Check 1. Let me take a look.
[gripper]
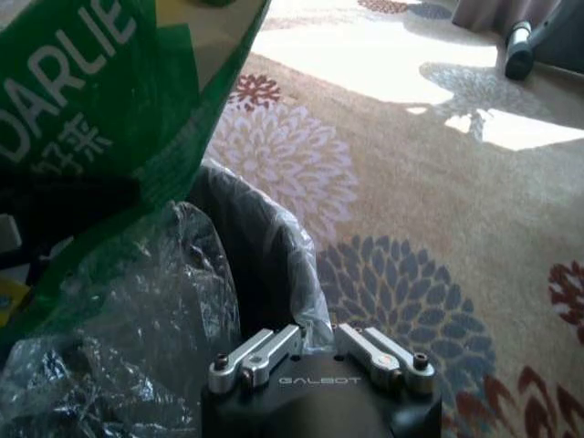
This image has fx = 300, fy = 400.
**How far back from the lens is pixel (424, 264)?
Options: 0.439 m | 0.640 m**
0.640 m

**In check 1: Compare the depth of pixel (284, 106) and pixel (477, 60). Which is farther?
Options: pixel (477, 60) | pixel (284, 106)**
pixel (477, 60)

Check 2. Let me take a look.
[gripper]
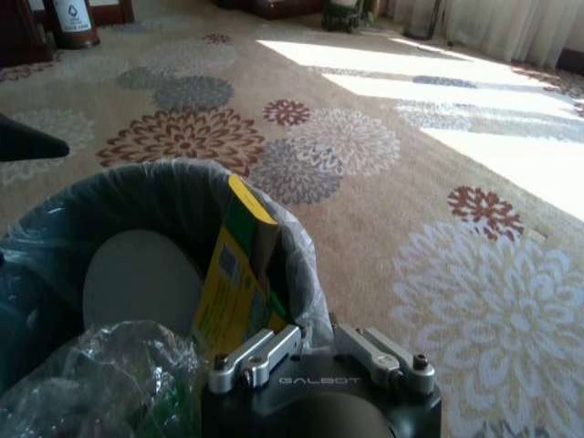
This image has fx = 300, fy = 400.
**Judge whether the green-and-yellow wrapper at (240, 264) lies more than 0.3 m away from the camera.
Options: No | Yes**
No

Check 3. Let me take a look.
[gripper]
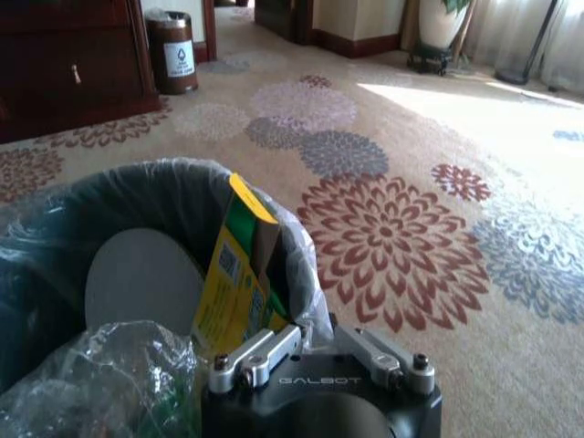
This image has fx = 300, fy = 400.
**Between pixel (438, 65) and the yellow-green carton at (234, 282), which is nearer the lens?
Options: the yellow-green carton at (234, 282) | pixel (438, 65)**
the yellow-green carton at (234, 282)

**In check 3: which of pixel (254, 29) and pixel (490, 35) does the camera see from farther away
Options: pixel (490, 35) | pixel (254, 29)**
pixel (254, 29)

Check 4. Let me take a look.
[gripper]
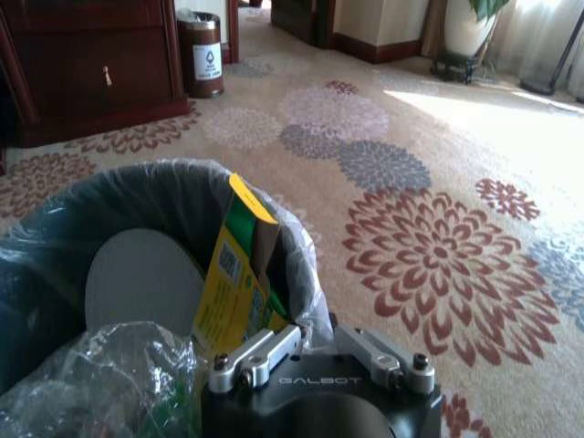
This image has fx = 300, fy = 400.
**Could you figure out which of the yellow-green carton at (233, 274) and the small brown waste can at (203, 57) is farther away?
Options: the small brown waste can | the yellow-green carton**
the small brown waste can

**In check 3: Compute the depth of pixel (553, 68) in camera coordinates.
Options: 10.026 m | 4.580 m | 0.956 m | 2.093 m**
2.093 m

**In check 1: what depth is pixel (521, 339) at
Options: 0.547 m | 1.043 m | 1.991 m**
0.547 m

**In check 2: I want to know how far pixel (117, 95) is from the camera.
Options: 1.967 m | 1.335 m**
1.335 m

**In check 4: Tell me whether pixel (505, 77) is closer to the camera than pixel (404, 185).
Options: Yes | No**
No

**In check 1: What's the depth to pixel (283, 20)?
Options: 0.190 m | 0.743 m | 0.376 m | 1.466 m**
1.466 m

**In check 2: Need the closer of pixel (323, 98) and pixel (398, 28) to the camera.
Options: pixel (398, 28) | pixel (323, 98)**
pixel (323, 98)

